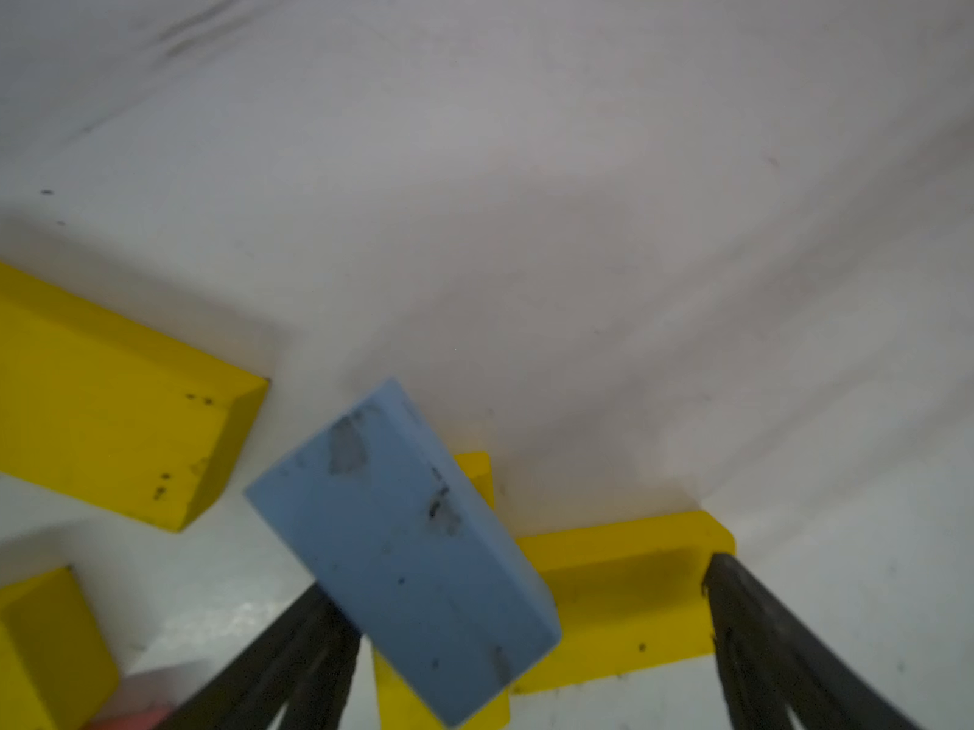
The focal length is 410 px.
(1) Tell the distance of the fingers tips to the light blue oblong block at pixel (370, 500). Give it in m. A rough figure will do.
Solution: The fingertips are 0.05 m from the light blue oblong block at pixel (370, 500).
